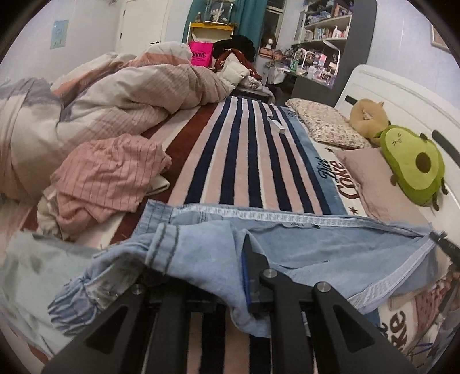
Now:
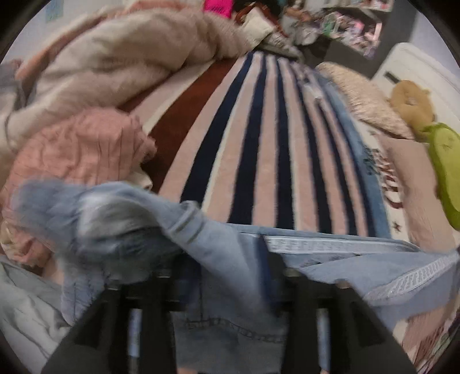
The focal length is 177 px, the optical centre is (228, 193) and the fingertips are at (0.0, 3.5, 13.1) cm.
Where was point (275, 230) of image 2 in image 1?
[249, 209]
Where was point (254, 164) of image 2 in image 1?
[233, 174]
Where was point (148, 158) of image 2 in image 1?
[165, 170]
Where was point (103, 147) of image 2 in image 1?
[143, 155]
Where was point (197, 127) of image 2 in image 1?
[193, 153]
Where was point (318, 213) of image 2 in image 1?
[280, 201]
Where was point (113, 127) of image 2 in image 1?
[148, 144]
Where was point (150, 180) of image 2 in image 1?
[167, 181]
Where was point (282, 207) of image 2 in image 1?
[253, 198]
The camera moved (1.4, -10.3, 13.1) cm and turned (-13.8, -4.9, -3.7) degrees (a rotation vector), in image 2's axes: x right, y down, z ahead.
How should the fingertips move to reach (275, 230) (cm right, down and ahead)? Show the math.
In image 1: (249, 209)
Lens distortion: small
With the camera's turn undone = (249, 209) rotated by (13.8, 4.9, 3.7) degrees = (265, 168)
Shift in y = 168 - 230 = -62 px
Pixels from centre = 168 - 193 = -25 px
Depth = (focal length · move down - pixels from centre · move ahead) / shift = (177 · (-10.3) - (-25) · 13.1) / (-62) = (-1823.1 - (-327.5)) / (-62) = -1495.6 / (-62) = 24.1 cm
Right of the camera ≈ 6.7 cm
Down from the camera ≈ 5.2 cm
Offset = (right, down, depth) - fingertips = (6.7, 5.2, 24.1) - (0.0, 3.5, 13.1) = (6.7, 1.7, 11.0) cm
Between the fingers? no
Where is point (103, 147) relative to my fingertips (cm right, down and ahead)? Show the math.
In image 1: (143, 155)
Lens distortion: too large to triangulate
Estimated depth ≈ 16.7 cm
Right of the camera ≈ -14.9 cm
Down from the camera ≈ -5.5 cm
Offset = (right, down, depth) - fingertips = (-14.9, -5.5, 16.7) - (0.0, 3.5, 13.1) = (-14.9, -9.0, 3.6) cm
Between the fingers? no
